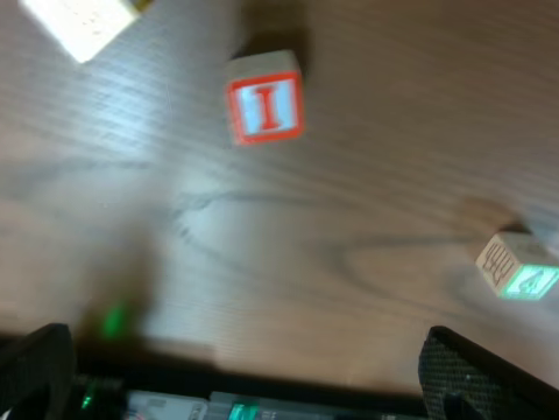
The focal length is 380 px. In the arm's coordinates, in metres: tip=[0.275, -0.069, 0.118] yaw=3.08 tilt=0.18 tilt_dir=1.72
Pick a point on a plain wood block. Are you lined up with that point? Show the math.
Plain wood block: at (522, 268)
Going straight down, the gripper lands at: (233, 128)
Gap right in the image: about 0.171 m
Gap up in the image: about -0.076 m
Image right, in the arm's axes = (cos(yaw), sin(yaw)) = (cos(3.08), sin(3.08)) = (-0.998, 0.062)
Image up, in the arm's axes = (-sin(yaw), cos(yaw)) = (-0.062, -0.998)
Move = gap right * image right + gap up * image up = 0.171 * (-0.998, 0.062) + (-0.076) * (-0.062, -0.998) = (-0.166, 0.086) m
Goal = tip + move = (0.275, -0.069) + (-0.166, 0.086) = (0.109, 0.017) m
Length of the move = sqrt((-0.166)^2 + 0.086^2) = 0.187 m
Lined up (within 0.02 m)? 0.187 >= 0.02, so no
